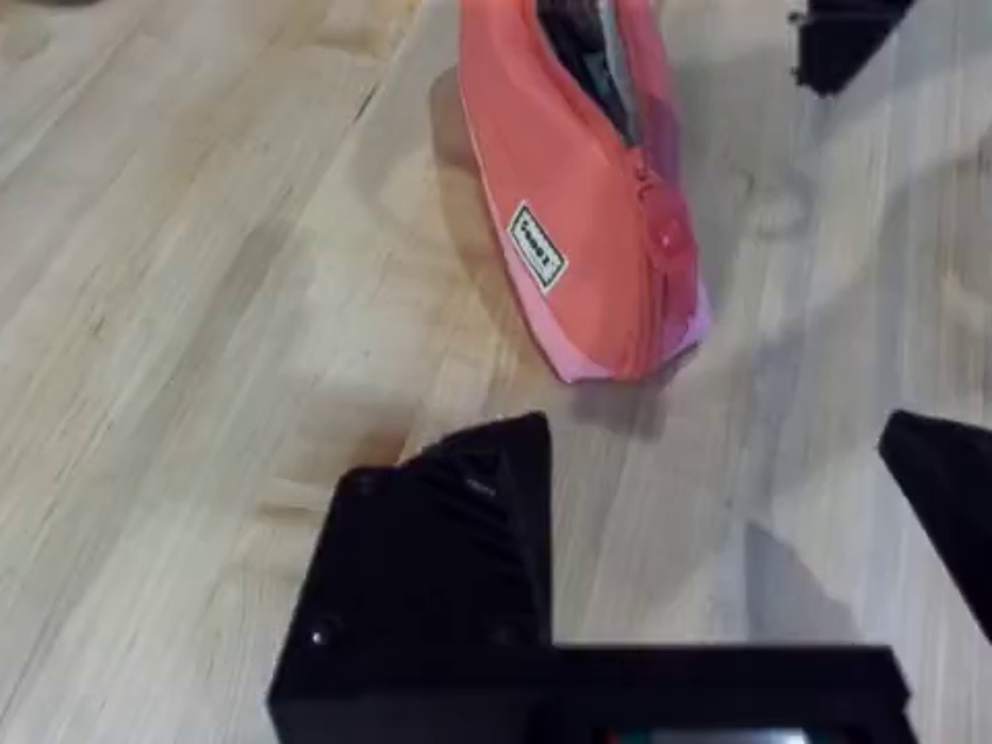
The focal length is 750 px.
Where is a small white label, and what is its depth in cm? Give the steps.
Location: (542, 257)
Edge pixels: (516, 213), (556, 279)
Size in the image = √((556 - 516)² + (279 - 213)²) = 77 px
Physical size ≈ 3.4 cm
Depth = focal length × physical size / size in the image = 750 × 3.4 / 77 = 33.1 cm
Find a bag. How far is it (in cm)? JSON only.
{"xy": [561, 60], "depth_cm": 31.4}
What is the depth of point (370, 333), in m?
0.341
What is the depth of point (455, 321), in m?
0.348
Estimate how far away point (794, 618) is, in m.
0.301
